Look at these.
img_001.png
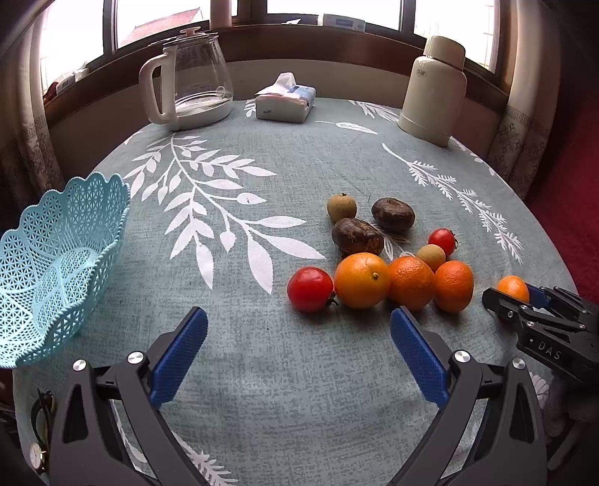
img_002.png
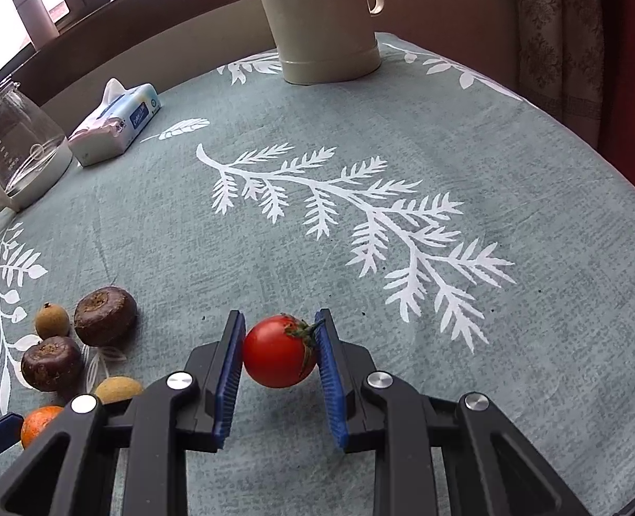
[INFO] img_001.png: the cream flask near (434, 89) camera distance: 31.2 centimetres.
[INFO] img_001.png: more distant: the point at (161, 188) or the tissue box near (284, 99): The tissue box near (284, 99).
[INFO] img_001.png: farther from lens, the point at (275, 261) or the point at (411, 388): The point at (275, 261).
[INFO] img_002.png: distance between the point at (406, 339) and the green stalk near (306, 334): 4.8 centimetres.
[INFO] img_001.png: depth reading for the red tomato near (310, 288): 13.7 centimetres.
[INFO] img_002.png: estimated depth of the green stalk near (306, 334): 11.3 centimetres.
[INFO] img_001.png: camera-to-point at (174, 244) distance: 18.1 centimetres.
